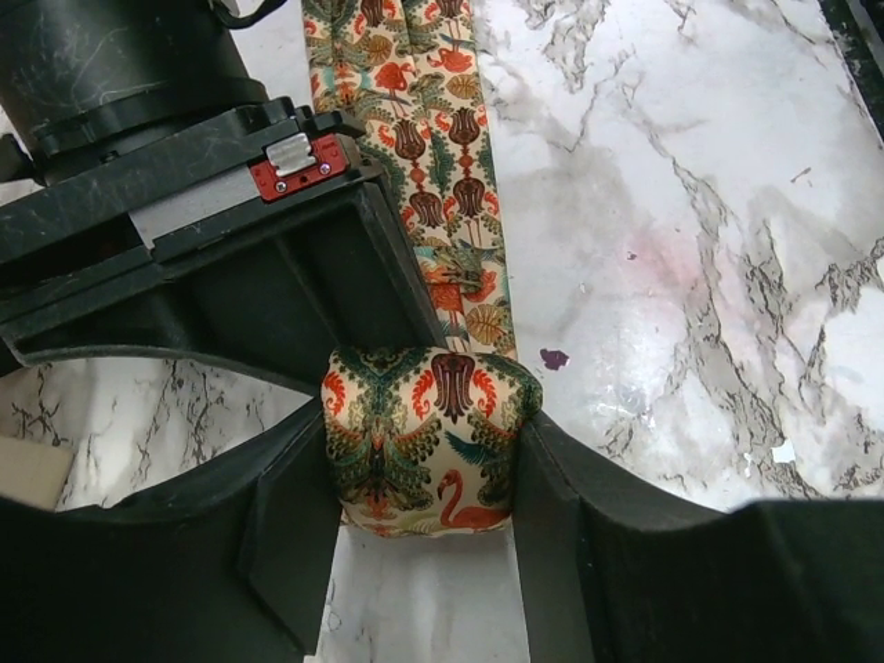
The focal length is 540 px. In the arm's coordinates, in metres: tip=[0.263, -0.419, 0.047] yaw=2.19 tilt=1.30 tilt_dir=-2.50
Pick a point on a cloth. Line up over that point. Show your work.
Cloth: at (424, 421)
Going straight down, the gripper lands at: (422, 406)
Offset right in the image ≈ 0.005 m
Offset up in the image ≈ -0.015 m
Image right, in the arm's axes = (cos(yaw), sin(yaw)) = (cos(2.19), sin(2.19)) = (-0.580, 0.814)
Image up, in the arm's axes = (-sin(yaw), cos(yaw)) = (-0.814, -0.580)
Move = offset right × image right + offset up × image up = 0.005 × (-0.580, 0.814) + (-0.015) × (-0.814, -0.580) = (0.009, 0.013) m
New position = tip + move = (0.263, -0.419) + (0.009, 0.013) = (0.272, -0.406) m
Distance to move = √(0.009² + 0.013²) = 0.016 m
Lined up already (within 0.02 m)? 0.016 < 0.02, so yes
